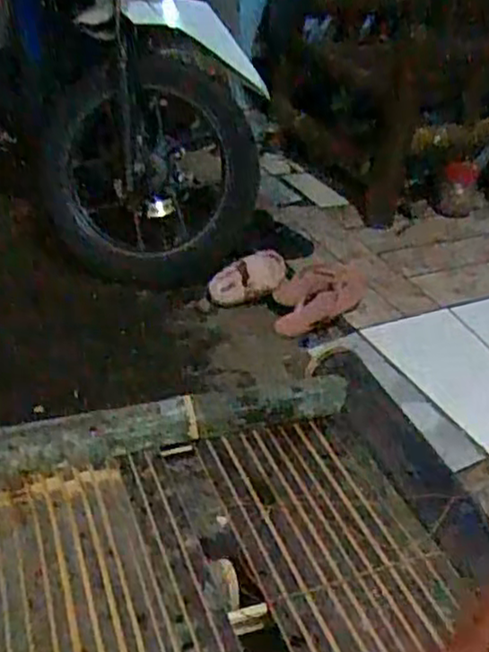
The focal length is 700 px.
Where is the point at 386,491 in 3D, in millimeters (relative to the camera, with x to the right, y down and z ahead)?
(142, 166, 691)

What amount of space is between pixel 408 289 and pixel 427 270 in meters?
0.13

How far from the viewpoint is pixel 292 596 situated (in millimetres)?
581

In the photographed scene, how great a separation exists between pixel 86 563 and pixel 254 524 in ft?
0.51

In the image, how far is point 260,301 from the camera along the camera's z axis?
1615 mm

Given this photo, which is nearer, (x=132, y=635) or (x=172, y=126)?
(x=132, y=635)

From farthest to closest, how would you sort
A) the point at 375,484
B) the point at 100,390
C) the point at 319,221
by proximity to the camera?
the point at 319,221 > the point at 100,390 > the point at 375,484

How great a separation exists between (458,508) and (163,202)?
44.89 inches

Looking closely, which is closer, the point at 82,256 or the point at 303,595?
the point at 303,595

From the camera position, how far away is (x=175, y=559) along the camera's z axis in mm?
615

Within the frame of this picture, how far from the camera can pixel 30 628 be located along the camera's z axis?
1.795 ft

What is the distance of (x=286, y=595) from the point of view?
0.58 m

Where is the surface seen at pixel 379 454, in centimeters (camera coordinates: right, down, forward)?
(14.4, 13.6, 73.9)

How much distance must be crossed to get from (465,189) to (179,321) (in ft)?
2.90

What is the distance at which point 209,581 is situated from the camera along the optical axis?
0.60 m

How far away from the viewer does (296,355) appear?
146.5 cm

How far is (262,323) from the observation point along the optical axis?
1543mm

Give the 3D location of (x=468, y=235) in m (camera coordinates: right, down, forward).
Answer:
(0.621, -0.250, 1.942)

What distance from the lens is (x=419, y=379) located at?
155.2 cm

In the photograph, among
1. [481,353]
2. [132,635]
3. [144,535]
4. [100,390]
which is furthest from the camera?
[481,353]

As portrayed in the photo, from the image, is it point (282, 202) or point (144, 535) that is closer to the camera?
point (144, 535)

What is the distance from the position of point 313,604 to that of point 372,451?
209 millimetres

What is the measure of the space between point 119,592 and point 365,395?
1.182ft
